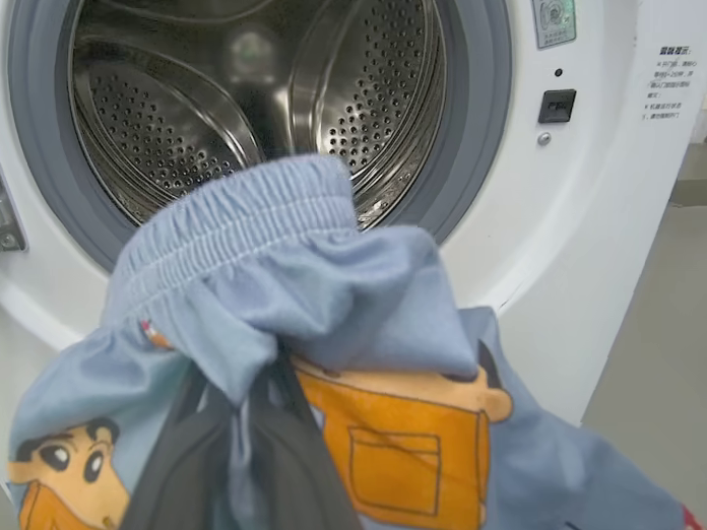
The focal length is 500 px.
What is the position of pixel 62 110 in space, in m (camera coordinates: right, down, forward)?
(-0.182, -0.098, 0.281)

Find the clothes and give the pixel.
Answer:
[306, 288]

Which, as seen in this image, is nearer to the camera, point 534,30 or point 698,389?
point 534,30

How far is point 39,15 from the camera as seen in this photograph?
0.800ft

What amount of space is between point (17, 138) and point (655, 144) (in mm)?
412

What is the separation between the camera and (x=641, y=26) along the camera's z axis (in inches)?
12.34

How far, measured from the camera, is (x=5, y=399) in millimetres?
357

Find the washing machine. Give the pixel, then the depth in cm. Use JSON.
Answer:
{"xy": [580, 208], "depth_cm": 37.6}

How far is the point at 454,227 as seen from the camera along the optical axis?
15.12 inches

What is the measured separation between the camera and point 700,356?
83.1 cm

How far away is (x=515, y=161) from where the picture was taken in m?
0.363

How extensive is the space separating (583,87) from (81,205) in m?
0.338

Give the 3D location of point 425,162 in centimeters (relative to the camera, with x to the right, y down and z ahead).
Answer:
(5.3, -7.7, 39.4)

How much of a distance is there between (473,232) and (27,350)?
1.146ft

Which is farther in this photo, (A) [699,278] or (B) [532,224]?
(A) [699,278]

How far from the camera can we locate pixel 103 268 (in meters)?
0.339

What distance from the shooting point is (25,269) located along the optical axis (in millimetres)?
321

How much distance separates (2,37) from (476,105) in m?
0.291

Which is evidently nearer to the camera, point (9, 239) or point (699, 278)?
point (9, 239)
